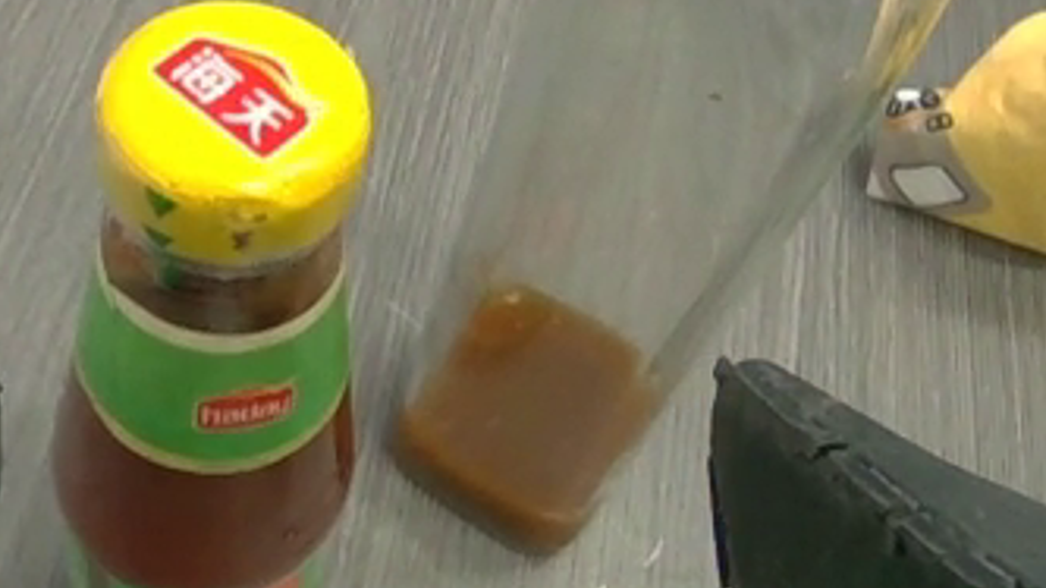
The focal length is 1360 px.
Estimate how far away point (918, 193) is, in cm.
40.2
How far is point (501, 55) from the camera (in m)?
0.43
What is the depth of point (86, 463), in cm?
21.5
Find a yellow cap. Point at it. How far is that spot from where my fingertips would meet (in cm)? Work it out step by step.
Where the fingertips would meet: at (350, 379), depth ≈ 14.9 cm
Yellow cap: at (230, 89), depth ≈ 16.1 cm
Forward = object depth - fingertip depth = 16.1 - 14.9 = 1.2 cm
Right of the fingertips ≈ -1.4 cm
Down from the fingertips ≈ -3.3 cm
Total distance = √(forward² + right² + down²) = √(1.2² + (-1.4)² + (-3.3)²) = 3.8 cm
